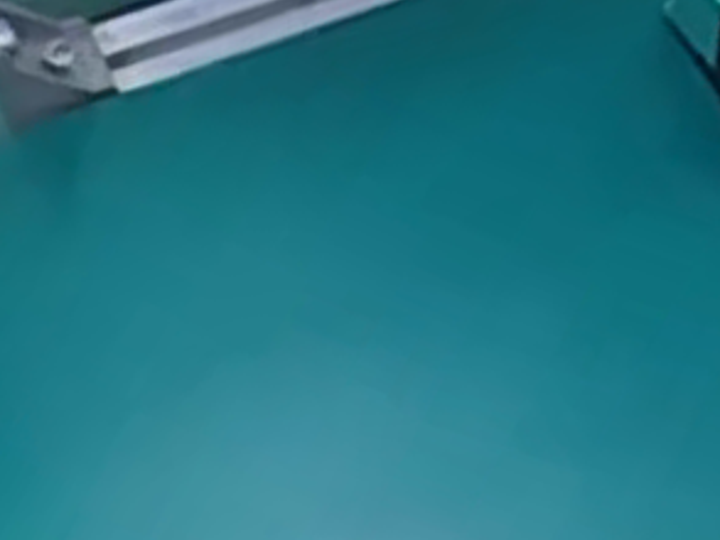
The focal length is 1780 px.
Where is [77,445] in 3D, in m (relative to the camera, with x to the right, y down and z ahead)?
(-0.085, 0.053, 0.544)

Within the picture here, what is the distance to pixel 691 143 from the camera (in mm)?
587

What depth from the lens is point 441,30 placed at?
0.621m

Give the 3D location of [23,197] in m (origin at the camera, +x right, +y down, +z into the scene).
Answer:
(-0.106, -0.023, 0.579)

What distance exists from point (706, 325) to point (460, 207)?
0.290ft

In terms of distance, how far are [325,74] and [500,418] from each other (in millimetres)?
137

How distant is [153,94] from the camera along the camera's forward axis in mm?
613

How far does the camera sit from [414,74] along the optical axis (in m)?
0.609

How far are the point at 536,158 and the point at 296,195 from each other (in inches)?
3.20

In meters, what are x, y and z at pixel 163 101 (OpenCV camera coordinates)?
(-0.065, -0.056, 0.610)

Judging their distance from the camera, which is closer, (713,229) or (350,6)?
(713,229)

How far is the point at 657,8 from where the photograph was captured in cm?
60.6

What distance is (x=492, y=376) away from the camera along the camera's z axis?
554mm

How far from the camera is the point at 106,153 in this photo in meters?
0.593

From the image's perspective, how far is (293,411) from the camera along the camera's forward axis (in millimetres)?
550

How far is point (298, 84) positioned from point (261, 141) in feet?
0.084

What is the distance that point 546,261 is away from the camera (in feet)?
1.867

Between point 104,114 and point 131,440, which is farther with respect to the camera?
point 104,114

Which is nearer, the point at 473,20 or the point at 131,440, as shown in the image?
the point at 131,440

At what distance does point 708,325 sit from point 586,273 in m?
0.043

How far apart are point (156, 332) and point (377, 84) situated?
0.118m
